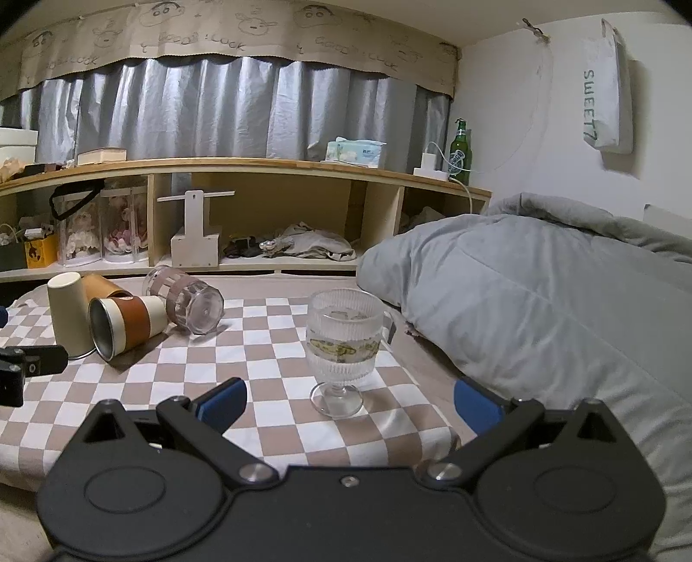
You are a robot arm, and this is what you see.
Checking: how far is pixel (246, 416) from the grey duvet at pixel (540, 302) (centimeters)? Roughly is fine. 44
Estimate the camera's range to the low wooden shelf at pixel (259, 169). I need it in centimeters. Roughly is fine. 74
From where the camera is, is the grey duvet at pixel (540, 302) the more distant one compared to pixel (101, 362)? Yes
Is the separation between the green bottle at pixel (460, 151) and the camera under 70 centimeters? No
